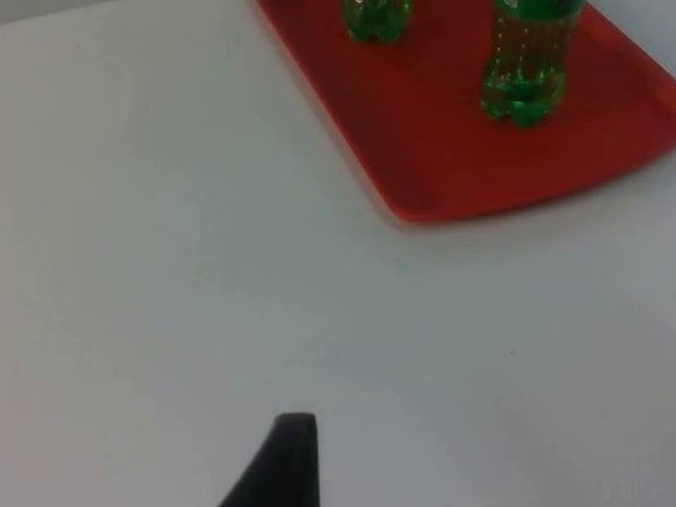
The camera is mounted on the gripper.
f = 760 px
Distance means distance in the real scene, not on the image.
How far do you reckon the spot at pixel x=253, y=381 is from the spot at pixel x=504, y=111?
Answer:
280 mm
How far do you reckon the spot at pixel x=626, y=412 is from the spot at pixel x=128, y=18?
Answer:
524 mm
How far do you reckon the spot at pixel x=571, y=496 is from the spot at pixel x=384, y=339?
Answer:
134 mm
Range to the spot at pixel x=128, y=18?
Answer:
685 mm
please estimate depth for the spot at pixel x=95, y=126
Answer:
591 mm
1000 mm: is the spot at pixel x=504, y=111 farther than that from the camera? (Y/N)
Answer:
N
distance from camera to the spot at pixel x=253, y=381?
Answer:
442 mm
